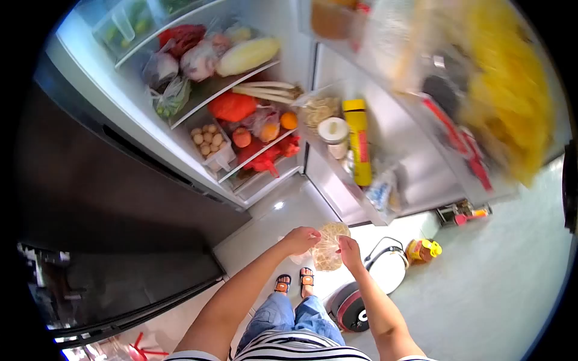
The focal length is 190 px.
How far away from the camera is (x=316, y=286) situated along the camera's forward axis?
6.872 feet

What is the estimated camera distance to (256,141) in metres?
0.88

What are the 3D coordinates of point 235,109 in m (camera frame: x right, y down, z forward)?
(-0.243, -0.314, 0.676)

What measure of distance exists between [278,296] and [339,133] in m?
0.75

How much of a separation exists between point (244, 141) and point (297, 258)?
0.53 meters

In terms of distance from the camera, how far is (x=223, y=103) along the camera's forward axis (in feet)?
2.11

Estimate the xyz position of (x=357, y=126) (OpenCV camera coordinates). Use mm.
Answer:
(153, -151, 424)

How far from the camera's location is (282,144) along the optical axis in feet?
3.02

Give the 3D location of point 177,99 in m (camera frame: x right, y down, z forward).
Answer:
(-0.342, -0.254, 0.414)

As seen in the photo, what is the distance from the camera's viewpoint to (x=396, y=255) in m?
1.16

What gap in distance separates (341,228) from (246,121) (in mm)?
592

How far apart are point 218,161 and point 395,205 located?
617mm

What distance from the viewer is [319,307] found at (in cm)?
68.9

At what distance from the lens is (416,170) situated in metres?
0.38

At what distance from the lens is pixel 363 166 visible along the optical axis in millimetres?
445

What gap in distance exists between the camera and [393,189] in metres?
0.44
